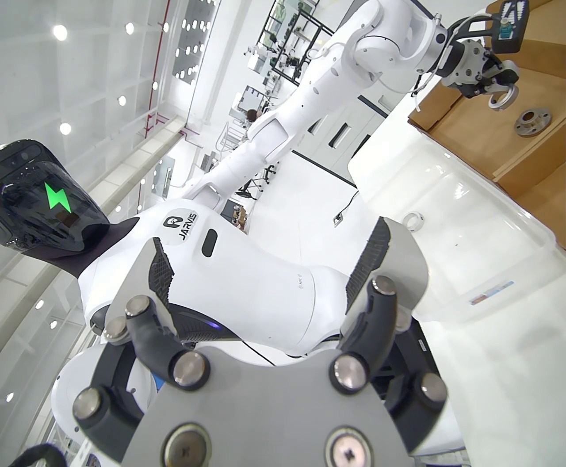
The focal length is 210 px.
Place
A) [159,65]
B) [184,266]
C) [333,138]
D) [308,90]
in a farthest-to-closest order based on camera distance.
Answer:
[159,65] > [333,138] > [308,90] > [184,266]

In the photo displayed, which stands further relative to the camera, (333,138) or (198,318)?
(333,138)

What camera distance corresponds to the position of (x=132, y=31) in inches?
134.70

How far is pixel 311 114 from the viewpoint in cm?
43.8

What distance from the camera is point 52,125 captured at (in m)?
2.890

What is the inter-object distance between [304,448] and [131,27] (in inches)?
210.59

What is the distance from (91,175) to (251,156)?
4.704 metres

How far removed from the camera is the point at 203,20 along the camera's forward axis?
384.7 cm

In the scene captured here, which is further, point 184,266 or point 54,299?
point 54,299

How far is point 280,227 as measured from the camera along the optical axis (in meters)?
3.358

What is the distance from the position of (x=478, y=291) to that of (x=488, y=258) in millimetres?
58

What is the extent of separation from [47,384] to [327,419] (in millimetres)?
6010

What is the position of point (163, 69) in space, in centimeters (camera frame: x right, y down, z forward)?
(-220.2, -321.1, 417.6)

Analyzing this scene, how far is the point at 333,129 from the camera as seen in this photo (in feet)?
3.061

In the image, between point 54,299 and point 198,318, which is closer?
point 198,318

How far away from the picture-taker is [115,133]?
13.136 feet

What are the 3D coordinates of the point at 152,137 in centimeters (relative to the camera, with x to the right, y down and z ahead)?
(-256.2, -192.3, 451.1)

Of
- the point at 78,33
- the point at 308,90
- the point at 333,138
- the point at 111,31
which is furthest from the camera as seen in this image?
the point at 111,31

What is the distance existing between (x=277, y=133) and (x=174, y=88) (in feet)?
17.152

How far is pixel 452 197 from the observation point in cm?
42.0

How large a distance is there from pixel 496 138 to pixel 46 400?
19.805 ft

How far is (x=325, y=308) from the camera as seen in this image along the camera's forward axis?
1.547 ft

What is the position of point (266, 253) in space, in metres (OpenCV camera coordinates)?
(-0.016, 0.064, 0.503)
